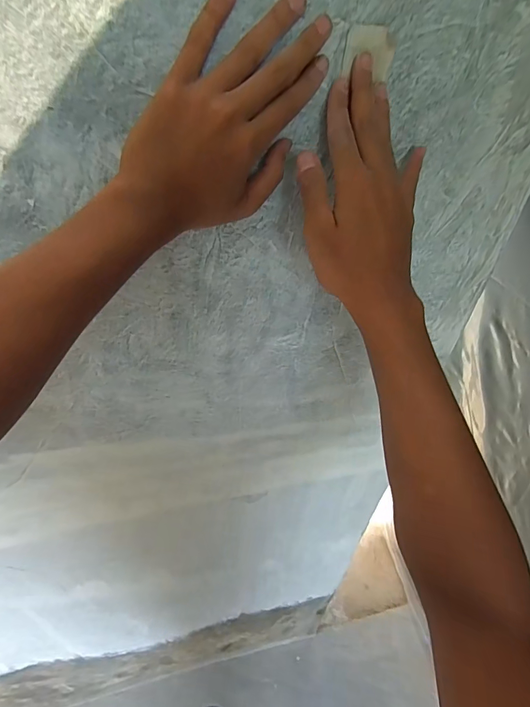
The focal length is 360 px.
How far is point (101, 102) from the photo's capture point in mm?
243

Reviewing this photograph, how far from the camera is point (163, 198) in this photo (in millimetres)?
245

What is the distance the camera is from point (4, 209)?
26.9 centimetres

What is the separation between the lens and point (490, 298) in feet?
1.872

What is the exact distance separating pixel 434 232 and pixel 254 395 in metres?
0.268

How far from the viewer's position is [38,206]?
0.893 ft

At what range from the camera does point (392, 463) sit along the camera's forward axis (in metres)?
0.287

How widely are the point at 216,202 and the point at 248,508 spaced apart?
511 millimetres

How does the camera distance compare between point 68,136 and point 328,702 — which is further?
point 328,702

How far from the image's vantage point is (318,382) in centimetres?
46.8

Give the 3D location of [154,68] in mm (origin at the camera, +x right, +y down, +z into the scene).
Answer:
(-73, -189, 240)

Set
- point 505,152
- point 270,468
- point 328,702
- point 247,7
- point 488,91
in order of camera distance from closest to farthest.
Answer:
point 247,7, point 488,91, point 505,152, point 270,468, point 328,702

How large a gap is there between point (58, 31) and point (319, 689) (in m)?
1.592

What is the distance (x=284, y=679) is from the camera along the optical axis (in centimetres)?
117.0

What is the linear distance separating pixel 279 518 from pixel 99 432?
1.257 feet

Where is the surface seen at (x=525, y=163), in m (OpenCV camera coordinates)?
(0.245, -0.178, 0.339)

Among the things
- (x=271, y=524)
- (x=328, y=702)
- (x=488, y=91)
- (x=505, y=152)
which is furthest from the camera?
(x=328, y=702)

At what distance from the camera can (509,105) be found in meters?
0.303

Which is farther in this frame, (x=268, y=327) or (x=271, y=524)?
(x=271, y=524)

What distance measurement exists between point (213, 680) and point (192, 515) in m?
0.961

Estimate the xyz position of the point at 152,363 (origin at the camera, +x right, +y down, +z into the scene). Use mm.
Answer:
(-121, 11, 388)

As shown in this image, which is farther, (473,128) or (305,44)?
(473,128)

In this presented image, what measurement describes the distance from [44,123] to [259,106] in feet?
0.478
